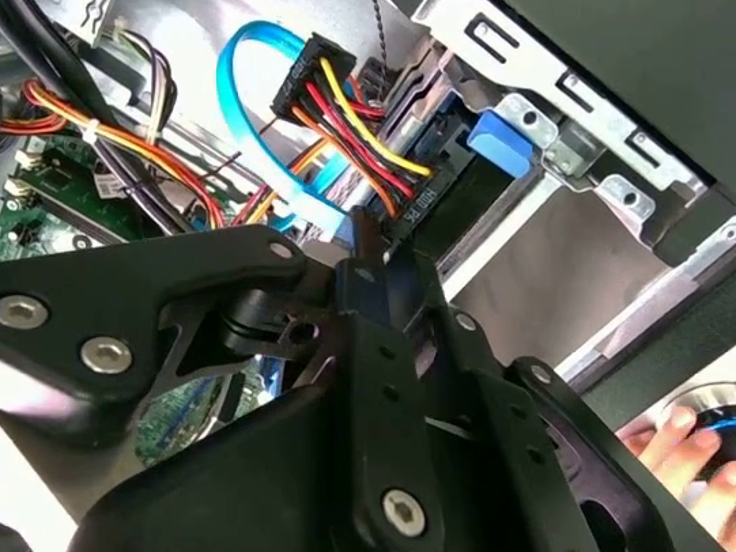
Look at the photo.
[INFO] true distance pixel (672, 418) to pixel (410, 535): 0.374 m.
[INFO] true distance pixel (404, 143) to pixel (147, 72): 0.194 m.
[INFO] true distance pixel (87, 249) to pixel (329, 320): 0.047 m.
